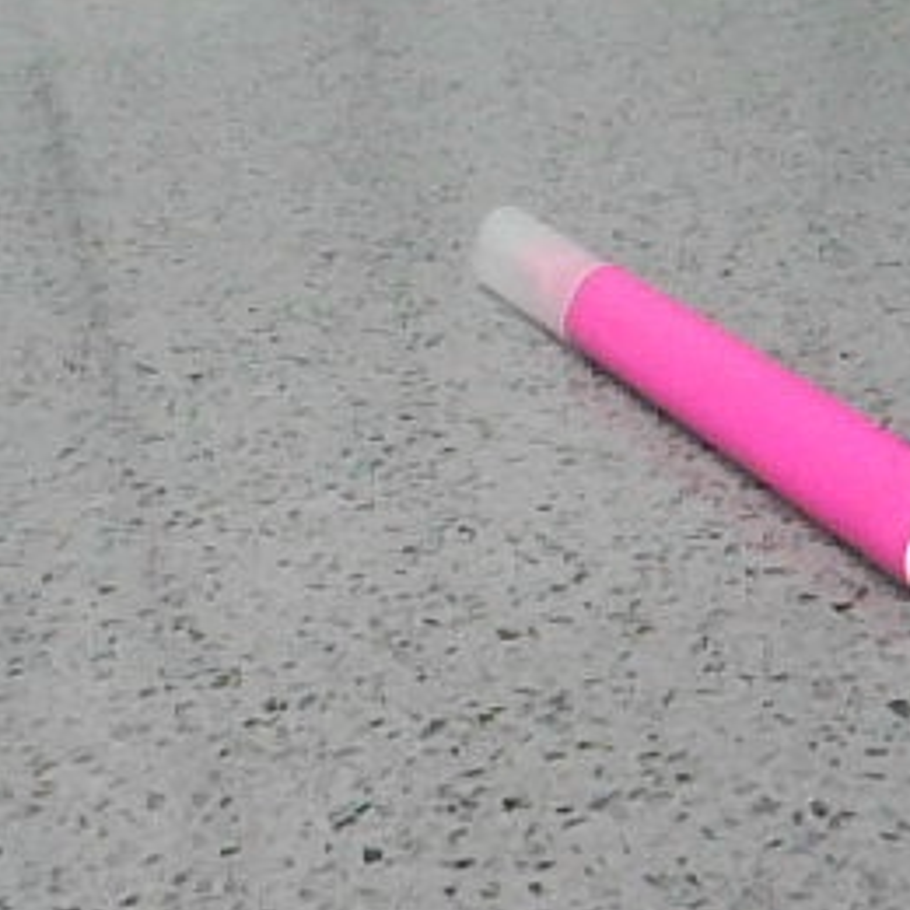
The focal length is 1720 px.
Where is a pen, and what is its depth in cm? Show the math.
Position in the image: (736, 411)
Endpoints: (707, 444), (767, 354)
Size in pixels = √((767 − 707)² + (444 − 354)²) = 108 px
Physical size ≈ 1.6 cm
Distance from the camera = focal length × physical size / size in pixels = 1720 × 1.6 / 108 = 25.5 cm
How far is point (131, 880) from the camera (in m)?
0.199
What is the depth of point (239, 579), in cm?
25.0
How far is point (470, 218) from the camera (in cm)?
35.5
